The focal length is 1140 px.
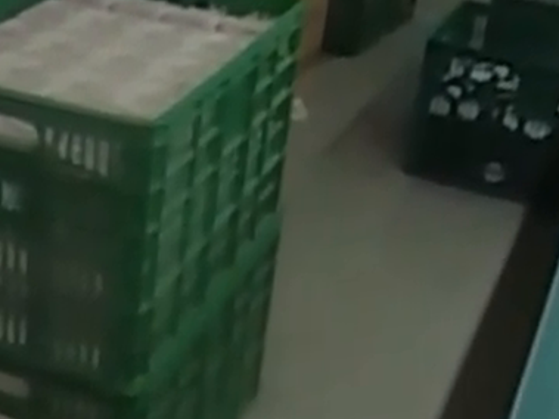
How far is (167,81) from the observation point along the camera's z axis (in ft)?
5.102

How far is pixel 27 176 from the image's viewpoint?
1.416 m

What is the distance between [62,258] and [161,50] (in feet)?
1.222

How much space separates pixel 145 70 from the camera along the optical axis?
1.590m

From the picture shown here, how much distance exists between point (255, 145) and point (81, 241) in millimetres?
406

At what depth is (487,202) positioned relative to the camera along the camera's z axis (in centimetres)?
280.9

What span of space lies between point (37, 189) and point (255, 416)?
739mm

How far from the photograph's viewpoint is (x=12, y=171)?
142.1 cm

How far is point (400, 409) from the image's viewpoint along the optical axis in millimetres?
2042

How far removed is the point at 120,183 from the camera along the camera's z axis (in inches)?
54.33

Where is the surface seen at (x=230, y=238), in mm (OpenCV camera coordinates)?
(-75, 44, 1748)

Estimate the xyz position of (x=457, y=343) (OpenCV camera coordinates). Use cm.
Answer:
(33.7, 25.3, 221.3)

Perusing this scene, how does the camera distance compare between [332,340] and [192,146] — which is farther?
[332,340]

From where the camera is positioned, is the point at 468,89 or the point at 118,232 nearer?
the point at 118,232

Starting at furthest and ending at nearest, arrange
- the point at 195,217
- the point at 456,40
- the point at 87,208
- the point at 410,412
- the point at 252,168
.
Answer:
the point at 456,40 → the point at 410,412 → the point at 252,168 → the point at 195,217 → the point at 87,208

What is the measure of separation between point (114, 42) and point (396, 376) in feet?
2.789

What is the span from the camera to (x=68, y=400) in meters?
1.569

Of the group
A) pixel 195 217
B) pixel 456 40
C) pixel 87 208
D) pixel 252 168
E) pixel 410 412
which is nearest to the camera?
pixel 87 208

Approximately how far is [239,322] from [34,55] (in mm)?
577

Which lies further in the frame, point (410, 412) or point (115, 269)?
point (410, 412)

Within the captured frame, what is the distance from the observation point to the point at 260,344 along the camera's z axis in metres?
2.047

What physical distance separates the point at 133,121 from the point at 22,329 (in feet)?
1.223

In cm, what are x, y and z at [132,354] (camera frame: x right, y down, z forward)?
(-19.7, 19.4, 151.1)
